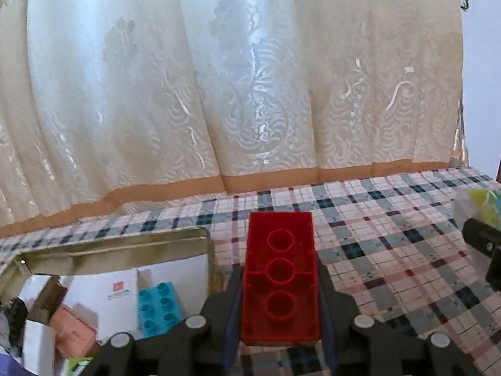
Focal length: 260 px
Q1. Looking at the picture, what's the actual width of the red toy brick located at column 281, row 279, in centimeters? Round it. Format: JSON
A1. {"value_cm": 3}

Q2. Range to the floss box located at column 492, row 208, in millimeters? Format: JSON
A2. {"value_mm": 149}

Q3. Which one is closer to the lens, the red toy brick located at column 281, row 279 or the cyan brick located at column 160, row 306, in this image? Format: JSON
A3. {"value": "red toy brick"}

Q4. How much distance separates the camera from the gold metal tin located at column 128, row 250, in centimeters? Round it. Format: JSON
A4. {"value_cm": 23}

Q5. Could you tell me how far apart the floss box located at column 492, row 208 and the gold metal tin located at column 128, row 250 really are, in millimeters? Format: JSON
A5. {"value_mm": 338}

